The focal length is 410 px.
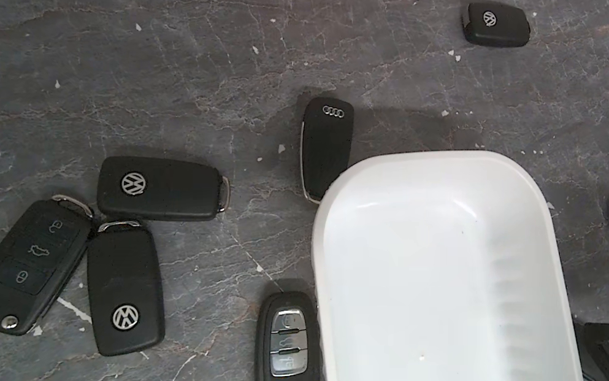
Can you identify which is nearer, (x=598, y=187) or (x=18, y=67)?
(x=18, y=67)

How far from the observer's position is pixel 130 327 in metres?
0.247

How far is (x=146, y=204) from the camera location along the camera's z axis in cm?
26.3

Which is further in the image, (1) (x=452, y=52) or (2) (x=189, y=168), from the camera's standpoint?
(1) (x=452, y=52)

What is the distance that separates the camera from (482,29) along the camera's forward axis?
0.339 metres

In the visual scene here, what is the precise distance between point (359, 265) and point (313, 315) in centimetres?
4.6

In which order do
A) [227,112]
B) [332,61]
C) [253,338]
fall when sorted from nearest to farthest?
[253,338]
[227,112]
[332,61]

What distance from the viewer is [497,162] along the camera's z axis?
10.06 inches

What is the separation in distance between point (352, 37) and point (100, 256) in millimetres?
223

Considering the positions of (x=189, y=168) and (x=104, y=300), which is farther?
(x=189, y=168)

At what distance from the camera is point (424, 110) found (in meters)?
0.328

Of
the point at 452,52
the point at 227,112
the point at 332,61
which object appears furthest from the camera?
the point at 452,52

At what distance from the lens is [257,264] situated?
28.1 centimetres

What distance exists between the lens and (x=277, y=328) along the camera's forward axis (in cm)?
25.9

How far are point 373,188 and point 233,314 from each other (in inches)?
4.70

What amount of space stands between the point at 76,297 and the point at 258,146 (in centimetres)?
13.4

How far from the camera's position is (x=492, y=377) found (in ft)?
0.933

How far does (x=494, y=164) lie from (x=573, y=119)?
0.173 m

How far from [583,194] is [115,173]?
37.3 centimetres

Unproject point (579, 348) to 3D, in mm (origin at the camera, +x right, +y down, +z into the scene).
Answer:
(191, 102, 250)

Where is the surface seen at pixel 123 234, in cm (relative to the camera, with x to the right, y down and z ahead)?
(-9.9, 2.4, 26.1)

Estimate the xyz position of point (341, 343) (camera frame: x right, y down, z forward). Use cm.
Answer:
(2.7, 9.6, 27.3)

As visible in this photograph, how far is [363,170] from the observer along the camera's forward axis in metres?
0.234
